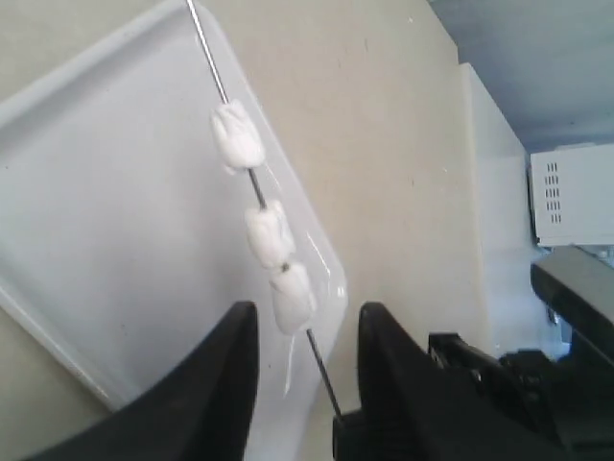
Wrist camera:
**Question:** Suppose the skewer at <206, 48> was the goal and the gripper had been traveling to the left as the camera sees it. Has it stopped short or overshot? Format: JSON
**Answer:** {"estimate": "stopped short"}

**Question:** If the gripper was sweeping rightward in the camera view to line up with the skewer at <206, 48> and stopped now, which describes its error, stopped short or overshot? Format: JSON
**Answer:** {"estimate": "overshot"}

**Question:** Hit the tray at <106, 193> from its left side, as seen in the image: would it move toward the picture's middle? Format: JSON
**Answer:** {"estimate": "yes"}

